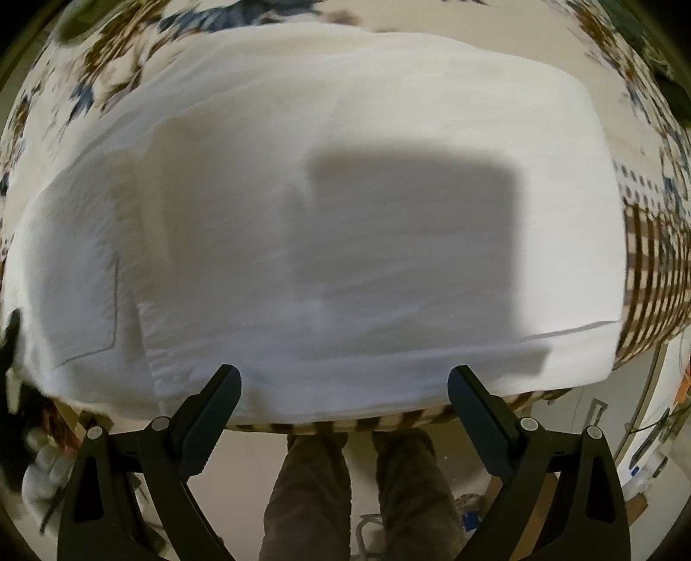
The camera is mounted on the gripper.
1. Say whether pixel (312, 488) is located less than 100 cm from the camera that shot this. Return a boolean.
True
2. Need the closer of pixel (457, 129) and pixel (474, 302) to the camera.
Pixel (457, 129).
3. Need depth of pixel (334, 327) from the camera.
12.1 cm.
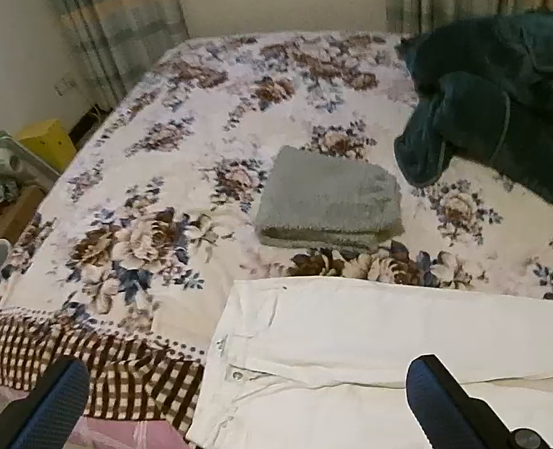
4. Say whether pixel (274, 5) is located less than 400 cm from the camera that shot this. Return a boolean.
True
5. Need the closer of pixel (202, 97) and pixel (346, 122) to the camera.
Pixel (346, 122).
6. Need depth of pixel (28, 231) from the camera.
99.2 cm.
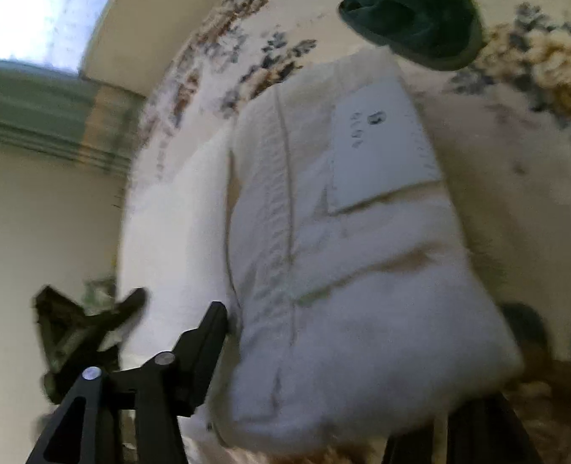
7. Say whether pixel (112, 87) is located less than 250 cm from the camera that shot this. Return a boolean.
True
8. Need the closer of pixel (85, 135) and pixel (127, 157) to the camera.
Pixel (85, 135).
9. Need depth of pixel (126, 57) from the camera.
91.2 cm.
